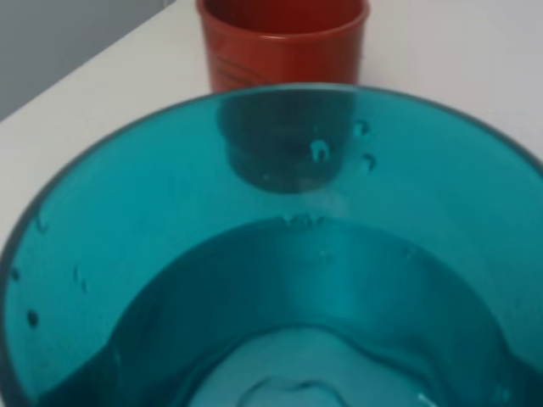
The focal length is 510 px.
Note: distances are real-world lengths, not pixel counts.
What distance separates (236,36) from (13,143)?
0.172 meters

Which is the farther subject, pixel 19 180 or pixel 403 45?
pixel 403 45

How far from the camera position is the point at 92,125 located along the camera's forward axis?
0.344 metres

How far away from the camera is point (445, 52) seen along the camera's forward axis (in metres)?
0.436

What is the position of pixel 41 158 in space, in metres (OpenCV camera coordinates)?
(-0.139, -0.026, 0.316)

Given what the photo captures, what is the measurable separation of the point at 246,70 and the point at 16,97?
0.367 m

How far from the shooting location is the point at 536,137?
341 millimetres

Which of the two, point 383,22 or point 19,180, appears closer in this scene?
point 19,180

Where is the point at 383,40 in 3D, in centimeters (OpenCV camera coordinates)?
(9.8, -14.0, 45.2)

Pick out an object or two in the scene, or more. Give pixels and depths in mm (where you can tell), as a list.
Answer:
- red cup [284,42]: 245 mm
- teal cup [279,253]

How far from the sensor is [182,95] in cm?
37.7

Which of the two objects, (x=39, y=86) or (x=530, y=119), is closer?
(x=530, y=119)

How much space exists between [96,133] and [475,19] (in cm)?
36.5

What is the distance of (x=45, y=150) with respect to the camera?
32.2 centimetres

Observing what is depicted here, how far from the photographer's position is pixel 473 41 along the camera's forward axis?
453 mm

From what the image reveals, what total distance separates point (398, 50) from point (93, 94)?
0.249 meters

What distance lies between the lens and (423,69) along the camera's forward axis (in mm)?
412

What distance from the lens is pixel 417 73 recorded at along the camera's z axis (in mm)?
407
